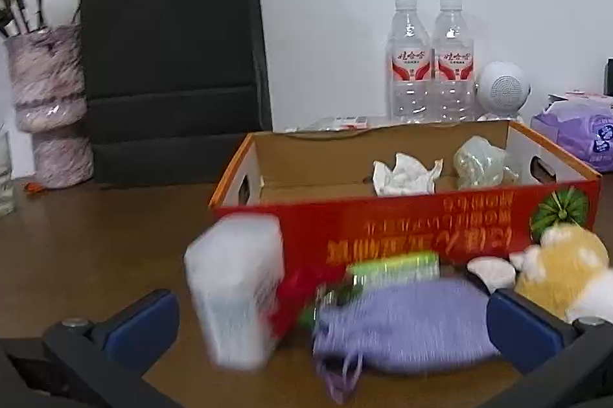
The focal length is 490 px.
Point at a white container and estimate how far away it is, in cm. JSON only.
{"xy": [235, 291], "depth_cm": 26.1}
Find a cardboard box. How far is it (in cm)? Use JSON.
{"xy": [405, 223], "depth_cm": 37.1}
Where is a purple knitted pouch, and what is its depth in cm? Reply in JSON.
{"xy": [405, 331], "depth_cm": 26.3}
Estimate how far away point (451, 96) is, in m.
0.678
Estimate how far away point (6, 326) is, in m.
0.320
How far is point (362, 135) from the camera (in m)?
0.577
